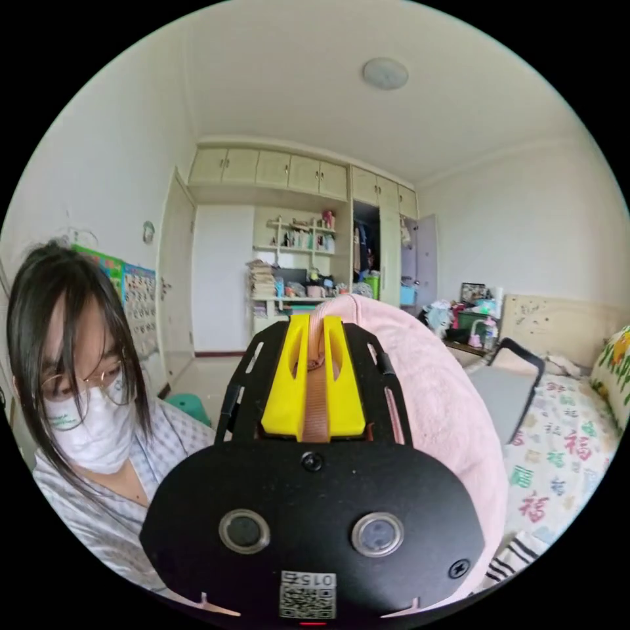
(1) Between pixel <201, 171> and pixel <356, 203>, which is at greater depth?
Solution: pixel <356, 203>
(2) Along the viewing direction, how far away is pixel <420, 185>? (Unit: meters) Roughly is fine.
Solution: approximately 2.3 m
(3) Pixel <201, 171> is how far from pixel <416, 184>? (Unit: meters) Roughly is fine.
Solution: approximately 3.3 m
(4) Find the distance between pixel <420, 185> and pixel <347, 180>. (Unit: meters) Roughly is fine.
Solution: approximately 1.4 m
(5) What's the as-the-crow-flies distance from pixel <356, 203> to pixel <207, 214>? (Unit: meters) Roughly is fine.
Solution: approximately 2.1 m
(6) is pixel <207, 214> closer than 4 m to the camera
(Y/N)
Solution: Y
